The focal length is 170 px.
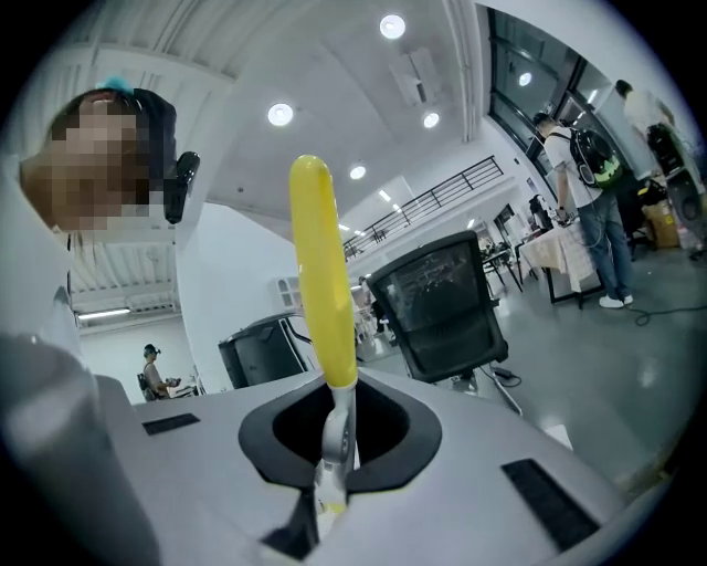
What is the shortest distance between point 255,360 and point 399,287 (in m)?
1.263

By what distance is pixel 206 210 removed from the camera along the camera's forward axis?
7.237 ft

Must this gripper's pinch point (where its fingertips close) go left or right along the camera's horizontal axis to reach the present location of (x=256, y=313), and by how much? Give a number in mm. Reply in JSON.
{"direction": "left", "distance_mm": 1383}

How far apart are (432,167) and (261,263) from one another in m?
5.741

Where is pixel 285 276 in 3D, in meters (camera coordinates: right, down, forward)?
(-1.271, -0.136, 3.093)

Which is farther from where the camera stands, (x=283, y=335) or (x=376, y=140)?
(x=376, y=140)

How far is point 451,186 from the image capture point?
14.389ft

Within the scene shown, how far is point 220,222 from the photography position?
2.400 metres

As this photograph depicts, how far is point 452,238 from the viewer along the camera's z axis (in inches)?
21.61

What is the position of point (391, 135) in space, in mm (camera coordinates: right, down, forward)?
(1212, -4508, 4022)

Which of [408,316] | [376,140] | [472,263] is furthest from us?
[376,140]

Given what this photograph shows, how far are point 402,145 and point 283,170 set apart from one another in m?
3.828

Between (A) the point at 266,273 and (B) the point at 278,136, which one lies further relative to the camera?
(B) the point at 278,136

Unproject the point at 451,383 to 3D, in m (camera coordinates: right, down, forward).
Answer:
(0.786, 0.782, 1.094)

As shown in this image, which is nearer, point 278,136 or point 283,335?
point 283,335

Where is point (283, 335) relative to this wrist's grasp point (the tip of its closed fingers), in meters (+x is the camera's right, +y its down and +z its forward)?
(-0.585, 0.394, 1.253)

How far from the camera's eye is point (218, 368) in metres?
1.226

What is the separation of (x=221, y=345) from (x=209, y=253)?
4.772 feet

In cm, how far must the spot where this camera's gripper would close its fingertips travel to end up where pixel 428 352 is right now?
74.6

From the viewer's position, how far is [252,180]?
3.988 m

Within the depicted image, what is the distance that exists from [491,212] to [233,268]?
270.50 inches

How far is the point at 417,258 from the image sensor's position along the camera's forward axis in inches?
23.58

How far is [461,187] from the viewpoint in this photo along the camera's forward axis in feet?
13.876

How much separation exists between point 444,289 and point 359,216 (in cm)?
617.0

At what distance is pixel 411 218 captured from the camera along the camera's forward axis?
5.279m

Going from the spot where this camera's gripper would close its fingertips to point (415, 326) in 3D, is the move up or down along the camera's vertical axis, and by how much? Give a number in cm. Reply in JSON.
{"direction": "down", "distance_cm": 14.2}

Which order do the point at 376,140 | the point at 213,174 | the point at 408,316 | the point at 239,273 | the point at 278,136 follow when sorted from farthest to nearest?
the point at 376,140, the point at 278,136, the point at 239,273, the point at 213,174, the point at 408,316
